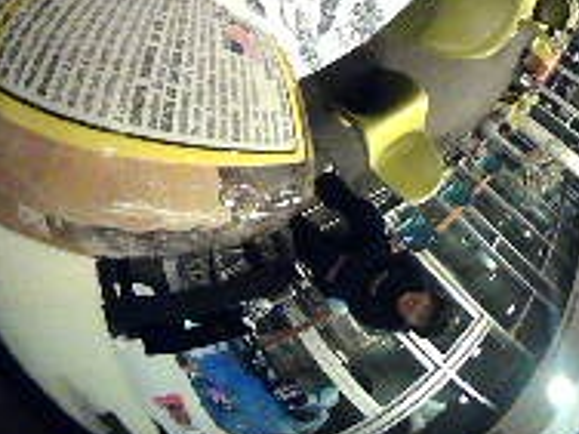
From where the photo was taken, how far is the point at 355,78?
1291 mm

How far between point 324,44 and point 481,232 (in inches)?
169.80

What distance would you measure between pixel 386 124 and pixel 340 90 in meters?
0.41

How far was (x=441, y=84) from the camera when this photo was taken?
1730mm

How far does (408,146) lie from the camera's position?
1428 millimetres

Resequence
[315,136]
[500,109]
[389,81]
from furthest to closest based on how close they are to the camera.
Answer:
[500,109] > [315,136] > [389,81]

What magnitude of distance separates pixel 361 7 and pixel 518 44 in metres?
4.08

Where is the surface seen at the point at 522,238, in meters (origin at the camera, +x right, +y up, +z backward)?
(3.540, -0.852, -2.827)

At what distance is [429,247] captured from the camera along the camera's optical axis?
10.656 feet

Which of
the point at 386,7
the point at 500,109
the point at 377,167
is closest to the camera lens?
the point at 386,7

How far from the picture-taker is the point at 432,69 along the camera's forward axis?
4.862 ft

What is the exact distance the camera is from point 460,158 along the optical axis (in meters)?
3.39

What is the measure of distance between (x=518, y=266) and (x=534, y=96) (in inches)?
120.96

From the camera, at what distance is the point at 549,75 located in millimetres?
1967

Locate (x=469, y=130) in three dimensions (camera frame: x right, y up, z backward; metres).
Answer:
(3.177, 1.221, -3.172)

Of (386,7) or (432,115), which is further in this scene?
(432,115)

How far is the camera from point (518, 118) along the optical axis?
2.73m

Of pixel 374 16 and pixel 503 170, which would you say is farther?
pixel 503 170

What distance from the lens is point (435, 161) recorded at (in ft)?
4.39

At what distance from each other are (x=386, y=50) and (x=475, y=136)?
137.45 inches

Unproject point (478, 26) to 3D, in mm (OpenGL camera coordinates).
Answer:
(522, 465, -340)

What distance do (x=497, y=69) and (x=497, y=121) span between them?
4.462ft

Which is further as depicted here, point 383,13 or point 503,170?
point 503,170
